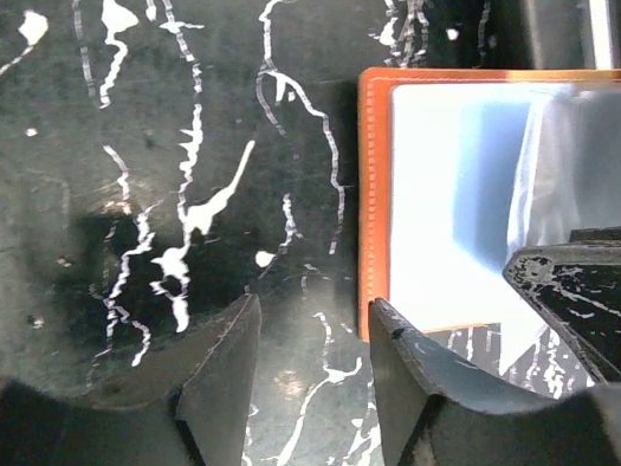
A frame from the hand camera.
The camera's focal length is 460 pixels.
Find the depth of the spot at pixel (262, 36).
The camera is separated from the spot at pixel (262, 36) by 5.9 inches.

At what distance from the camera does the spot at pixel (26, 280) appear?
Along the camera's viewing axis, the spot at pixel (26, 280) is 4.8 inches out.

what is distance of the spot at pixel (369, 263) to the camera
The spot at pixel (369, 263) lies at roughly 6.8 inches from the camera.

If I drew a straight line from the spot at pixel (367, 389) to the spot at pixel (395, 150), how long would it be?
The straight-line distance between the spot at pixel (367, 389) and the spot at pixel (395, 150) is 3.9 inches.

From where this photo was taken, how far away is the spot at pixel (367, 389)?
The spot at pixel (367, 389) has a depth from the camera of 7.5 inches.

What's the length of the vector from the spot at pixel (26, 280) to the spot at pixel (312, 227)?
A string stretched from the spot at pixel (26, 280) to the spot at pixel (312, 227) would measure 3.5 inches.

